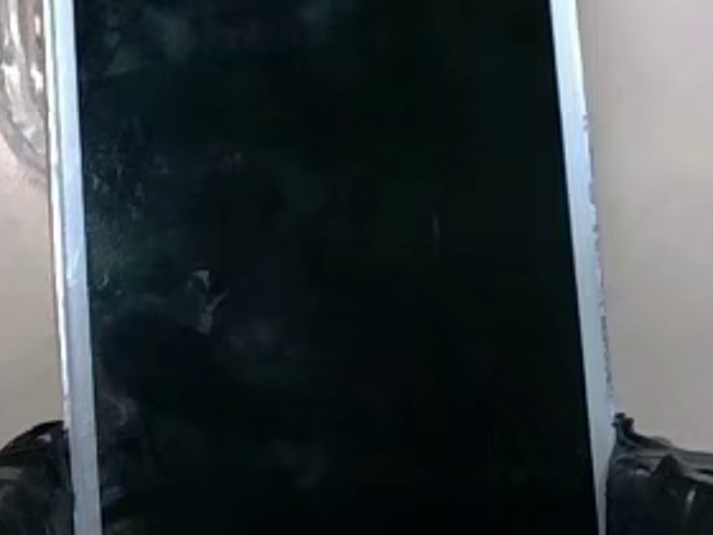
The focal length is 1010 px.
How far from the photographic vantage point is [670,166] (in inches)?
5.04

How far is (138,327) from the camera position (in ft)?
0.309

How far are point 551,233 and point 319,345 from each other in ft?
0.086

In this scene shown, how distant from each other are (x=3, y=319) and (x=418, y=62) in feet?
0.168

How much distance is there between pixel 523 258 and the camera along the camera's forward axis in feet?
0.338

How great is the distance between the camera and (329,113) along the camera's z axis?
101 mm

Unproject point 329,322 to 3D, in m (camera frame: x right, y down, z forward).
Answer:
(-0.003, 0.005, 0.098)

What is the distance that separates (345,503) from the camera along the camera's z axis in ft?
0.310

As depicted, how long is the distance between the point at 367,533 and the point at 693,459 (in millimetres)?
30

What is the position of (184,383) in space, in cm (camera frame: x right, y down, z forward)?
(-1.6, 1.1, 9.4)

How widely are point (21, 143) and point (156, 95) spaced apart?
21 millimetres

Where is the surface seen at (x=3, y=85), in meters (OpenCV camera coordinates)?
(-0.039, -0.020, 0.110)

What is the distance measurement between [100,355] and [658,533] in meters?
0.053

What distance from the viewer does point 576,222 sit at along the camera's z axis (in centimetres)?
10.5

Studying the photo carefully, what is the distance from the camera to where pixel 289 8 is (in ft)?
0.335

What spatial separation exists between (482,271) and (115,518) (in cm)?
4.3

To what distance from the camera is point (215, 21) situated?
0.330 ft

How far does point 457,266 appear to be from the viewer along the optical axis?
10.1cm
